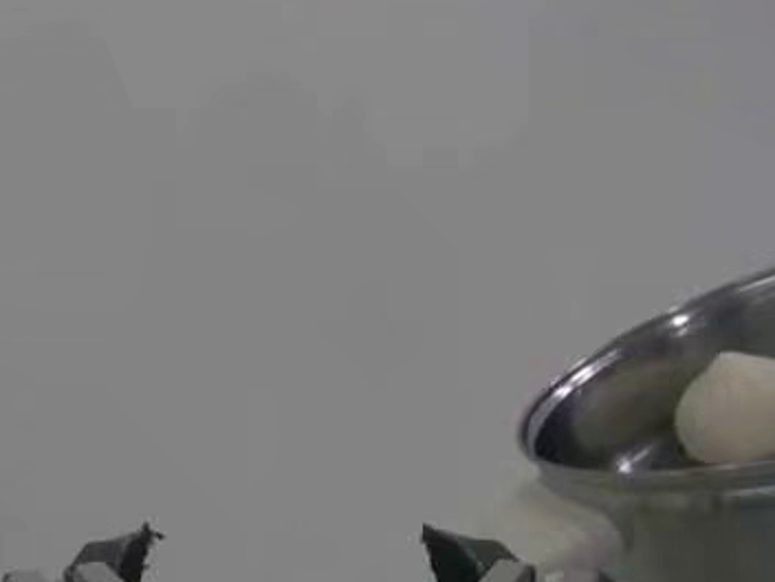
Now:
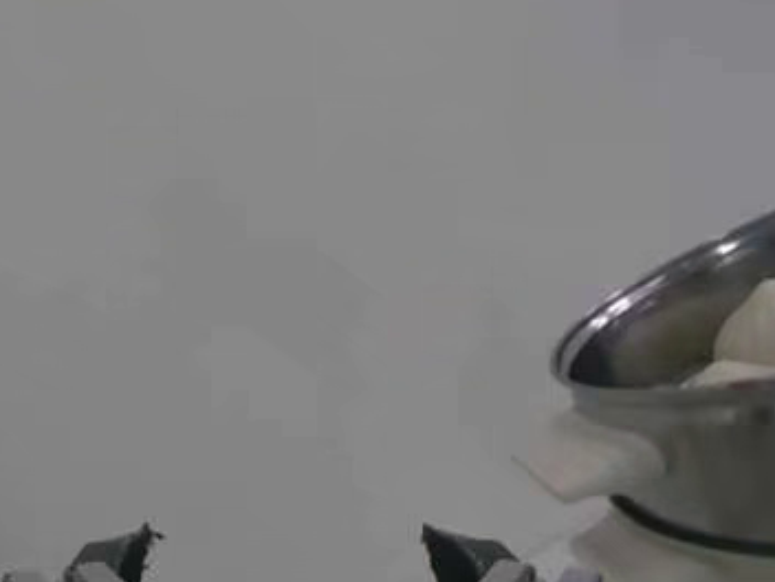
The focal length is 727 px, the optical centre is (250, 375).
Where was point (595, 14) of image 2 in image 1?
[561, 85]
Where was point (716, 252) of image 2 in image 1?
[672, 323]
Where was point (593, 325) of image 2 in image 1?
[557, 394]
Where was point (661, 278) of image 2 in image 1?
[620, 349]
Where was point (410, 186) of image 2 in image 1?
[385, 247]
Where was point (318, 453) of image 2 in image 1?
[296, 507]
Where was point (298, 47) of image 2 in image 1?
[276, 113]
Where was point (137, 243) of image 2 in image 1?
[119, 301]
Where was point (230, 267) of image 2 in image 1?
[209, 325]
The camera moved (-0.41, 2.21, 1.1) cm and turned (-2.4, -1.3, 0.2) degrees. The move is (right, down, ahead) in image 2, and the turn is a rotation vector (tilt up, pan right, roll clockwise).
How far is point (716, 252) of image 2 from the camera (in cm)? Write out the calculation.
Same point in image 1: (672, 323)
Lens distortion: small
Corrected for the turn = (672, 323) rotated by (2.4, 1.3, -0.2) degrees = (696, 290)
Disparity in y = 290 − 252 = 38 px
Pixels from centre = 290 − 375 = -85 px
Depth = (focal length × move down − pixels from centre × move ahead) / disparity = (727 × 2.21 − (-85) × 1.1) / 38 = (1606.67 − (-93.5)) / 38 = 1700.17 / 38 = 44.7 cm
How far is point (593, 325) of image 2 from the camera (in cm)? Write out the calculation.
Same point in image 1: (557, 394)
Lens distortion: small
Corrected for the turn = (557, 394) rotated by (2.4, 1.3, -0.2) degrees = (577, 362)
Disparity in y = 362 − 325 = 37 px
Pixels from centre = 362 − 375 = -13 px
Depth = (focal length × move down − pixels from centre × move ahead) / disparity = (727 × 2.21 − (-13) × 1.1) / 37 = (1606.67 − (-14.3)) / 37 = 1620.97 / 37 = 43.8 cm
